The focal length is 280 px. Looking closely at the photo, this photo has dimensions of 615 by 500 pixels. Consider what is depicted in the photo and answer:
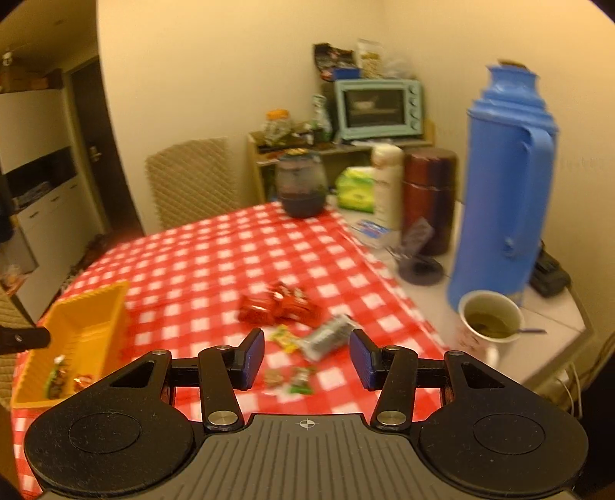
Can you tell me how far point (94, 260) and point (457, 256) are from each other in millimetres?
3190

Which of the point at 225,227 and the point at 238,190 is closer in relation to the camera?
the point at 225,227

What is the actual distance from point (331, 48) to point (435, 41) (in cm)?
59.0

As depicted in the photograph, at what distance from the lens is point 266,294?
49.1 cm

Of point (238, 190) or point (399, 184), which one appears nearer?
point (399, 184)

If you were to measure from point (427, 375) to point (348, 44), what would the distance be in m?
1.76

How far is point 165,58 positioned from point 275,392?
5.351 feet

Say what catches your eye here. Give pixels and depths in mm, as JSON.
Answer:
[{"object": "yellow sweet", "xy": [286, 339], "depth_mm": 390}, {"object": "grey packet", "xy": [327, 337], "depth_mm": 371}, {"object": "phone stand", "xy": [419, 265], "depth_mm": 502}, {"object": "red packets", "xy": [281, 304], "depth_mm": 438}, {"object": "dark jar", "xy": [302, 185], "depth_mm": 684}, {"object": "tray", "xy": [85, 331], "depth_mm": 448}]

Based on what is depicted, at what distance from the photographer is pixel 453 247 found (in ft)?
1.79

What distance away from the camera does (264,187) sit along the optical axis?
1.25 m

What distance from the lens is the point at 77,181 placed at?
2349mm

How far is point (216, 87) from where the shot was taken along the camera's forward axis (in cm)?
125.7

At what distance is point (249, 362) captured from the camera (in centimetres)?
9.9

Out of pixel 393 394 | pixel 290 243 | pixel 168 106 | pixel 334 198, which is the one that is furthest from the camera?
pixel 168 106

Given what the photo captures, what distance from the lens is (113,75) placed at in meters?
1.04

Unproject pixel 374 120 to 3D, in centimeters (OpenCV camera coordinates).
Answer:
(33.9, -71.4, 126.5)

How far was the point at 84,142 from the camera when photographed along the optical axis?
7.773ft

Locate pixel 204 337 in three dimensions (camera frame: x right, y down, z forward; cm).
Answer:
(-16.1, 11.3, 42.3)
